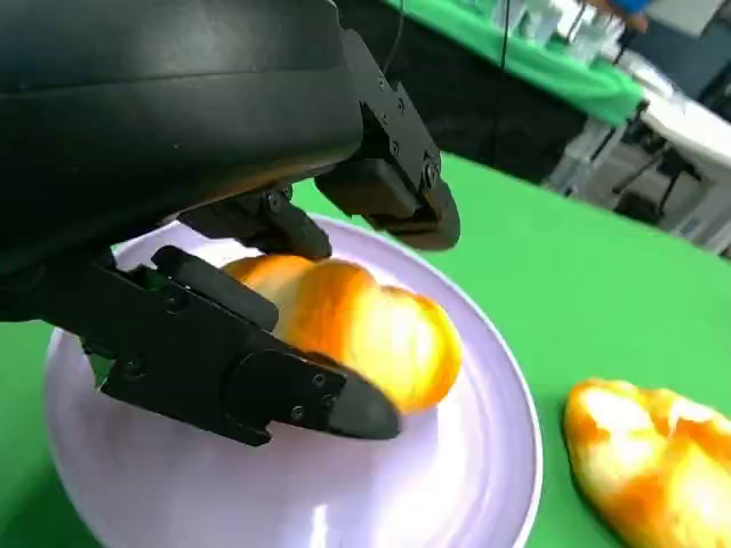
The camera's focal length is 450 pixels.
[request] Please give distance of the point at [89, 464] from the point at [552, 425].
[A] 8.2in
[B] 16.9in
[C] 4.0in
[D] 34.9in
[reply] A
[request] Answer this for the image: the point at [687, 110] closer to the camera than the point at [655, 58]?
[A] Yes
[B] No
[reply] A
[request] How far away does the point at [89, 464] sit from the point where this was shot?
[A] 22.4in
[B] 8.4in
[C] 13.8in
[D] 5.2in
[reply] D
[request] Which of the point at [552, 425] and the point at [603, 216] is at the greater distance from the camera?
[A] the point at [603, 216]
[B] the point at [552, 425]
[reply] A
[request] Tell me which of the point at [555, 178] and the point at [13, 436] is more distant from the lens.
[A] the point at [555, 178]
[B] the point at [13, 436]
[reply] A
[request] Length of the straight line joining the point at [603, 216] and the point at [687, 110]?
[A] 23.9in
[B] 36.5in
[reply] B
